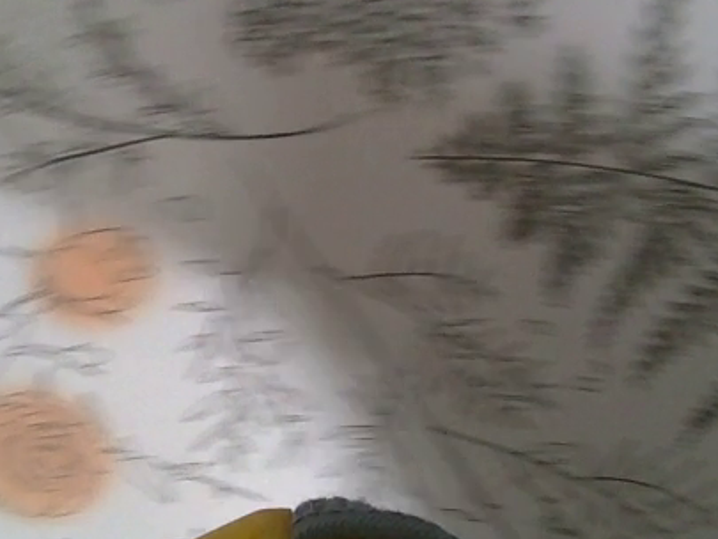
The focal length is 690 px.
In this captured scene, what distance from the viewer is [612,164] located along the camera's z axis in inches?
5.29

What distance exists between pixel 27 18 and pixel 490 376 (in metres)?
0.11

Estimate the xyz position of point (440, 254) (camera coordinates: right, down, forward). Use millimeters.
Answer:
(15, -3, 133)

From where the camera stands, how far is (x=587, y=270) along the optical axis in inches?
5.44

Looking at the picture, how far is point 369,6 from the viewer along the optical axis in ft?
0.40

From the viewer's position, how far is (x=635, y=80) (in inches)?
5.18

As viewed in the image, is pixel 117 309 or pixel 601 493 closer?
pixel 117 309

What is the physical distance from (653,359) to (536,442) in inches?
1.12

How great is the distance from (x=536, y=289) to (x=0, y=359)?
103mm

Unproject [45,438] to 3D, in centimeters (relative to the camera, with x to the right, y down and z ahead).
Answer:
(-6.1, 3.3, 12.8)

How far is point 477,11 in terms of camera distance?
0.409ft

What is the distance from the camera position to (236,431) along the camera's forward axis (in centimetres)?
13.4

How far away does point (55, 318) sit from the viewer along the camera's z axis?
124mm

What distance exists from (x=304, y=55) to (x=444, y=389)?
0.225ft

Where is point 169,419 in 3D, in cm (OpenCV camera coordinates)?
(-3.7, 2.9, 13.1)

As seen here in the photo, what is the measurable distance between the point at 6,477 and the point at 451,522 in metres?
0.09

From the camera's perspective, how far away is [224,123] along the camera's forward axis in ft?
0.40

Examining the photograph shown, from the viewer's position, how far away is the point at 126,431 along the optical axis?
0.427ft

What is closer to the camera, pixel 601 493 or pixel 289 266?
pixel 289 266

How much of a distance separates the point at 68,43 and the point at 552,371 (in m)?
0.11
